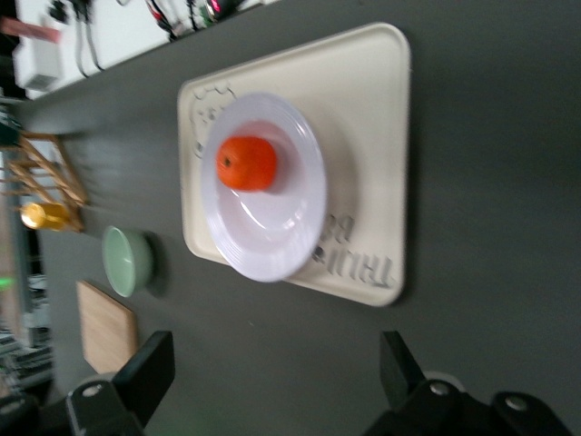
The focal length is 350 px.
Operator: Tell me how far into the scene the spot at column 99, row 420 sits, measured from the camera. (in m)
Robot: 0.092 m
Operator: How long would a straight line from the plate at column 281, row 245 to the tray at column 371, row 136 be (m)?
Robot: 0.171 m
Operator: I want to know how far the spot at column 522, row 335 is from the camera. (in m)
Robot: 0.276 m
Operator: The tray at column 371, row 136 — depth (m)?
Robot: 0.344 m
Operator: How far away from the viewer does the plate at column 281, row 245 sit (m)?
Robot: 0.435 m
